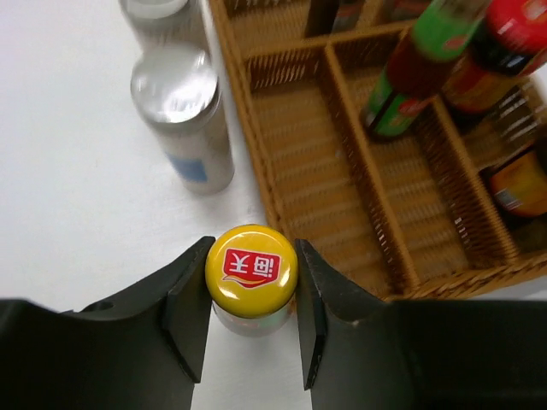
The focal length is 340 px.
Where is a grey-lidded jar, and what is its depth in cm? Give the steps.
Location: (175, 87)
Opposite edges: (149, 126), (223, 113)
Span in pixels = √((223 − 149)² + (126 − 113)²) = 75 px
Physical span ≈ 5.2 cm
Distance = focal length × physical span ÷ span in pixels = 340 × 5.2 ÷ 75 = 23.6 cm
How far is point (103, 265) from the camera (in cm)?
33.0
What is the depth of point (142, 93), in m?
0.213
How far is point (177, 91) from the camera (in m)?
0.214
